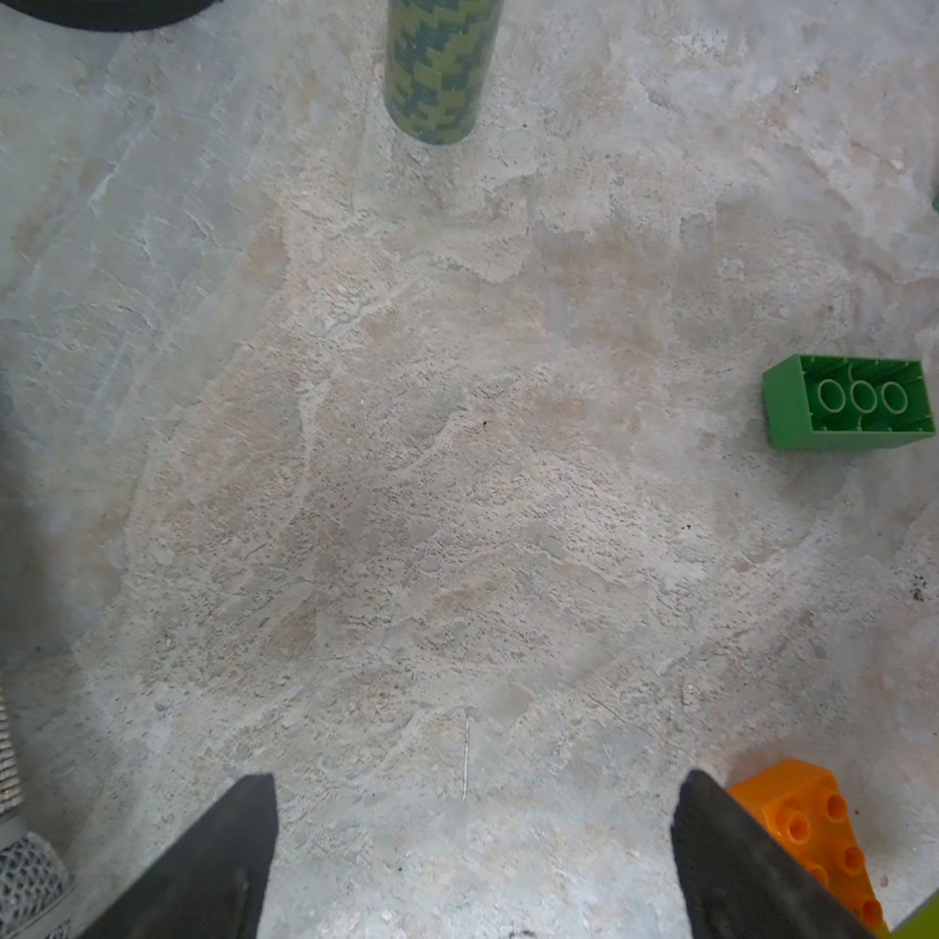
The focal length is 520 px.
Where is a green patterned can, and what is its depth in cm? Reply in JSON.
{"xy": [441, 34], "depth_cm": 17.2}
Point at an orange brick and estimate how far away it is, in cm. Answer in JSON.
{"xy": [790, 796], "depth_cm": 17.4}
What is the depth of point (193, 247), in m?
0.184
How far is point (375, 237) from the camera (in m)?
0.199
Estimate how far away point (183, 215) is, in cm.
18.5
